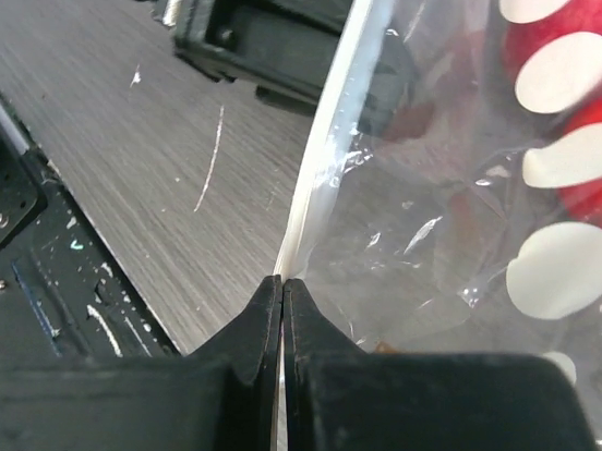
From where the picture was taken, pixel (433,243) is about 22.5 cm away.
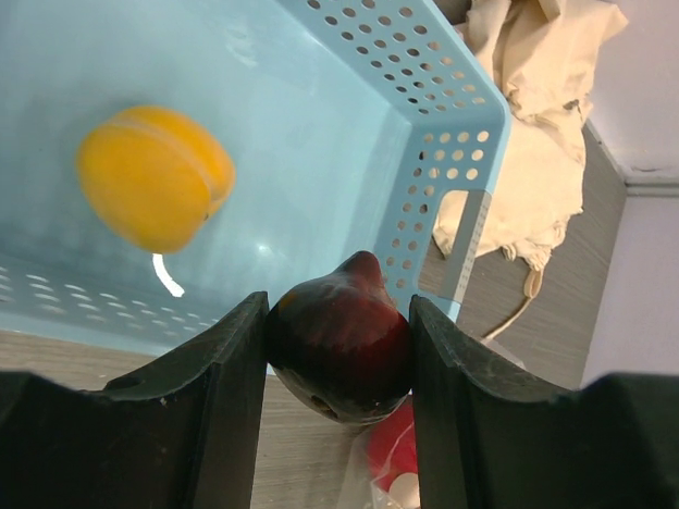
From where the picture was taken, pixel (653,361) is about 71.0 cm away.
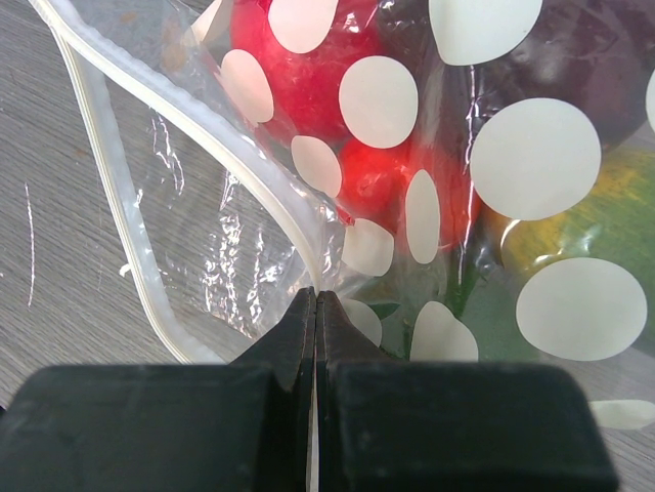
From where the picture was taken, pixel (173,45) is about 17.3 cm away.
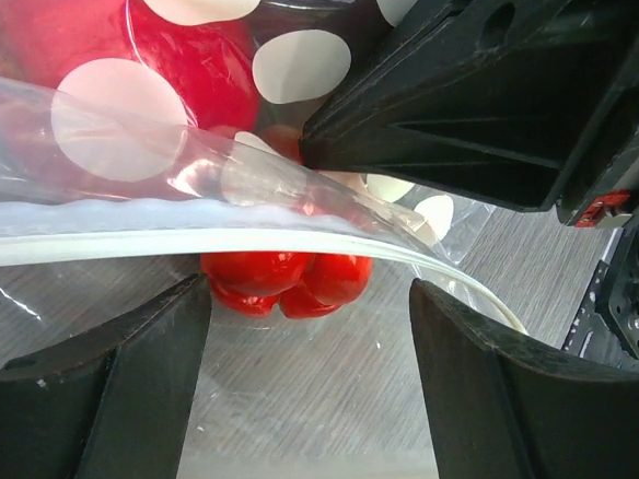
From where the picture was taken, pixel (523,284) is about 29.2 cm away.
